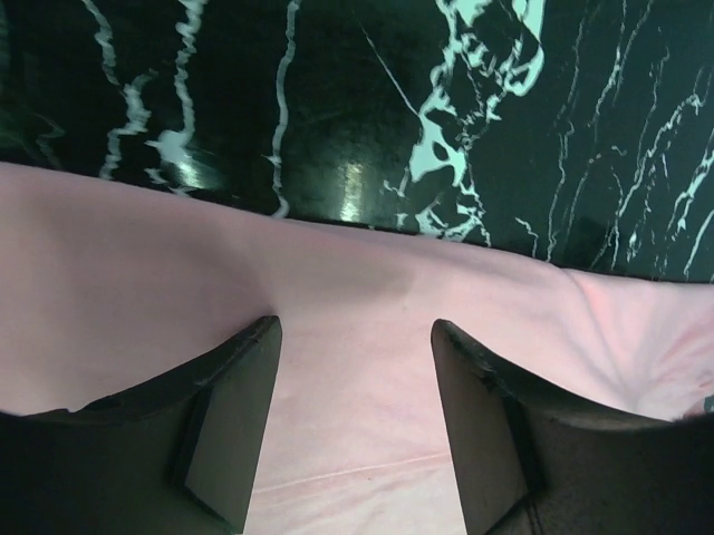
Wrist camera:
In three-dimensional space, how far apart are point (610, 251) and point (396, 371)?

It's about 156 mm.

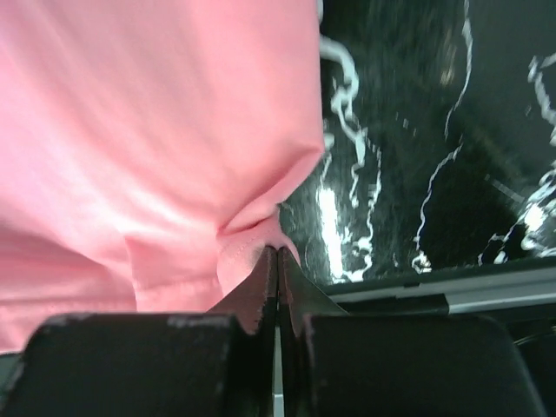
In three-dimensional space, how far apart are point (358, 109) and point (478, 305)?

It's about 180 mm.

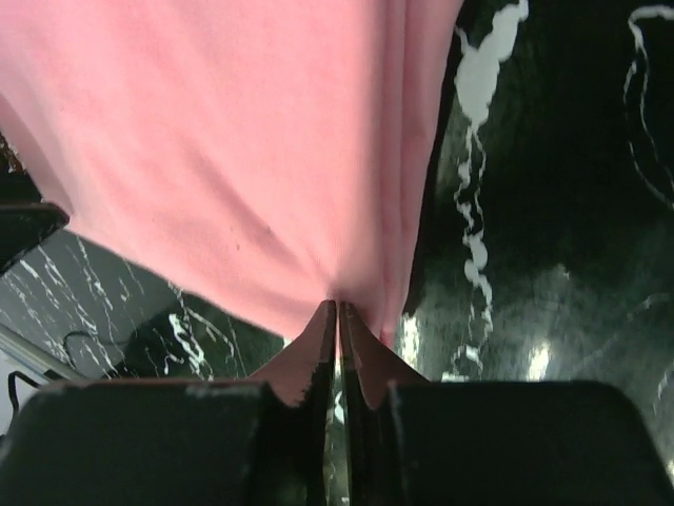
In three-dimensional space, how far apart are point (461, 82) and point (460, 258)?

It's about 54 mm.

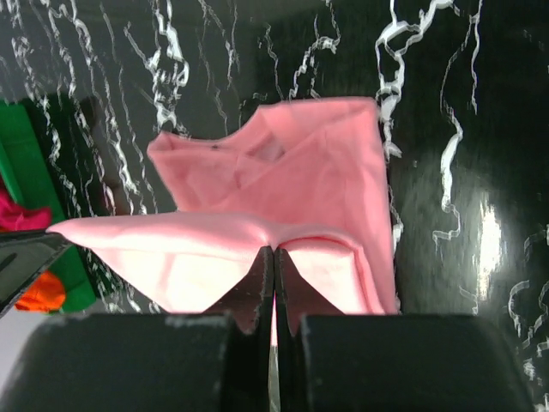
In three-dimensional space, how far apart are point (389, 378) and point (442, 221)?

It's about 220 mm.

